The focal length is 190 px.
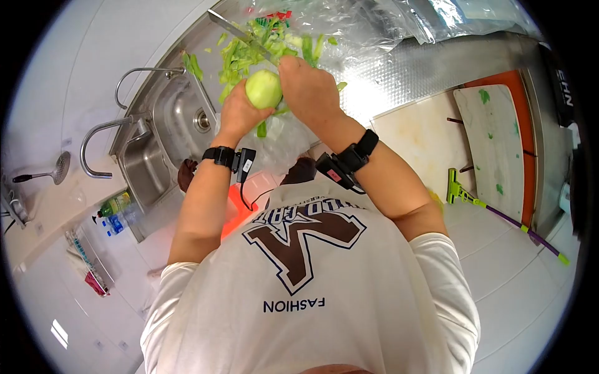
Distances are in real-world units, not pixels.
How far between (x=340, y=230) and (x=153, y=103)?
2.526 feet

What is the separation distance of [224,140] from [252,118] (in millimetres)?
79

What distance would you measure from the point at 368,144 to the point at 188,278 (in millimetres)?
309

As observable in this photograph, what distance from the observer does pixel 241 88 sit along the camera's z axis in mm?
354

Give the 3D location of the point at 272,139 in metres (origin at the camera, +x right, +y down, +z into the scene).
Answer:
(-0.055, -0.136, 0.467)

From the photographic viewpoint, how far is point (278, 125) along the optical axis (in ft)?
1.489

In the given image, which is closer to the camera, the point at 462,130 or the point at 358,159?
the point at 358,159

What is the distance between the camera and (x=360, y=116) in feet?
3.443

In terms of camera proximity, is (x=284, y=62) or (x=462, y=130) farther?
(x=462, y=130)

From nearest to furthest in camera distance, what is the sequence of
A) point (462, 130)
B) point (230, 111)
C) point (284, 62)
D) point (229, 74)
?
point (284, 62), point (230, 111), point (229, 74), point (462, 130)

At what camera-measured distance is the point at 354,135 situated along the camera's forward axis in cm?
25.4

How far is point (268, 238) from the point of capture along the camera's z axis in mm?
247

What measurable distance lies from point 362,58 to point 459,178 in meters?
1.124

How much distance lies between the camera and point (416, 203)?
24.0 cm

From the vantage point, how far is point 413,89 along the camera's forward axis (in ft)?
3.447

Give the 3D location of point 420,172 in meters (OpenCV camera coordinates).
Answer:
(0.835, -0.144, 1.059)

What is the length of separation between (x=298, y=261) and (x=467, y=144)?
1405mm

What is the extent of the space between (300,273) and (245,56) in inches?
20.55

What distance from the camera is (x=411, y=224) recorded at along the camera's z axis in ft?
0.758

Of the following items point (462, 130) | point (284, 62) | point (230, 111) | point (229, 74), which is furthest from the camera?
point (462, 130)

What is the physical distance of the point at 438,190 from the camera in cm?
104.0

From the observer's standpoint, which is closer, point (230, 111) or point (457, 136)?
point (230, 111)

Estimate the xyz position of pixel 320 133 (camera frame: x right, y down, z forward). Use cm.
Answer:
(3.9, -8.8, 27.0)
